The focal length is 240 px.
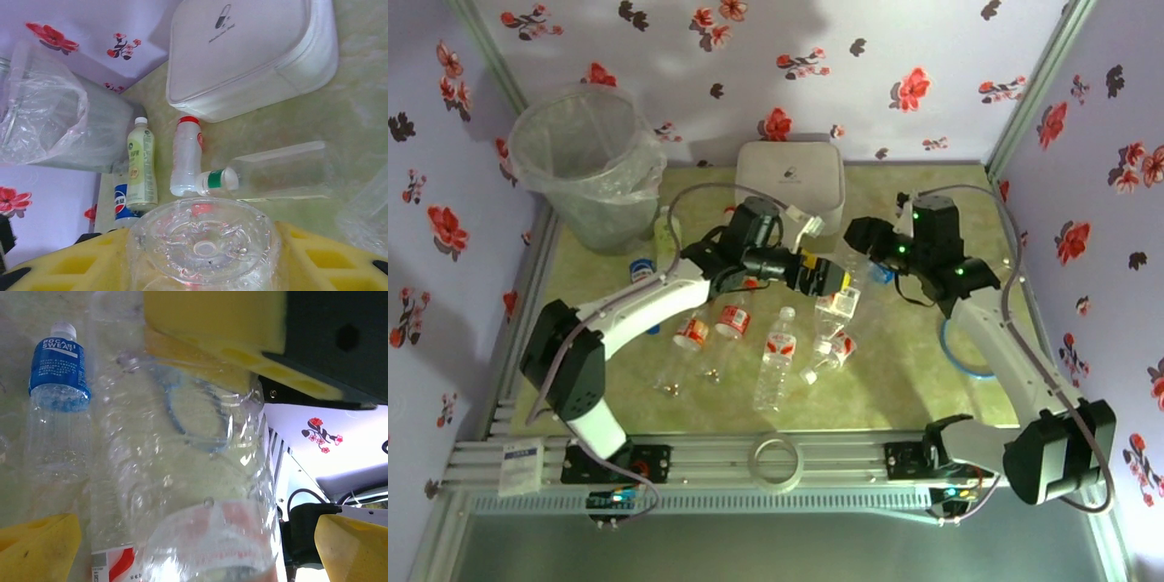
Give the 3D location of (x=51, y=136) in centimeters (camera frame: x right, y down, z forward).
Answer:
(-27.6, -1.9, 45.0)

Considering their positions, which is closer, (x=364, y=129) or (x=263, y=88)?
(x=364, y=129)

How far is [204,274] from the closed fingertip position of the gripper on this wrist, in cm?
1.9

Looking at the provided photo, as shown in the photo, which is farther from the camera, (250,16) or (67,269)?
(250,16)

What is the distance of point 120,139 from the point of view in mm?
562

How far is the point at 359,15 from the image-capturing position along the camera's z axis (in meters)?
0.304

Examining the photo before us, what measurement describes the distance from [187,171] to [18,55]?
391mm

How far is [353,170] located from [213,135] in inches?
9.14

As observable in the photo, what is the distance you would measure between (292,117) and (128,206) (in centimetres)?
35.7

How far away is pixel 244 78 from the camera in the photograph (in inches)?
12.08

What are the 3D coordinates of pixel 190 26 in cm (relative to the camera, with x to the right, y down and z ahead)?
(-1.0, -21.1, 41.5)

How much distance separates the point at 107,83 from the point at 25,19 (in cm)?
26.8

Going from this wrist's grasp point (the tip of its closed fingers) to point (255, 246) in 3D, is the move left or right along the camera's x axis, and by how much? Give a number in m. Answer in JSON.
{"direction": "right", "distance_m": 0.020}

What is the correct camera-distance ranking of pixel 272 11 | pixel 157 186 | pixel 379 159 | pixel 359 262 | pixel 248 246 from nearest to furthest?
pixel 359 262 → pixel 248 246 → pixel 379 159 → pixel 272 11 → pixel 157 186

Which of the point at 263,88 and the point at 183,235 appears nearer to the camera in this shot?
the point at 183,235

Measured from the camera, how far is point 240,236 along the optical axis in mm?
89

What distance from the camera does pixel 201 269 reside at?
0.077 metres

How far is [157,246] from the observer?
84mm

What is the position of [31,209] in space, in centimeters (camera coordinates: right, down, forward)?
(-48.0, 18.7, 68.1)

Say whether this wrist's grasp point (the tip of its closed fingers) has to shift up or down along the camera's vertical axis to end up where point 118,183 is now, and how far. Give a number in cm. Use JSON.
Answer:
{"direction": "down", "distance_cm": 5.0}

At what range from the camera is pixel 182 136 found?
1.405 ft

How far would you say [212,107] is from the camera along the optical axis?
1.238ft

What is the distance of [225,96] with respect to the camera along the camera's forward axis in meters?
0.343

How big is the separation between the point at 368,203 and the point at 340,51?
196mm

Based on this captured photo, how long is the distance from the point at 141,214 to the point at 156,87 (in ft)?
1.080

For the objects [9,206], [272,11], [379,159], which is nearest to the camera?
[379,159]

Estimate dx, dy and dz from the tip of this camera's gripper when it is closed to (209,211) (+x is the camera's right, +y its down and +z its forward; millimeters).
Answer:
(4, -9, 8)
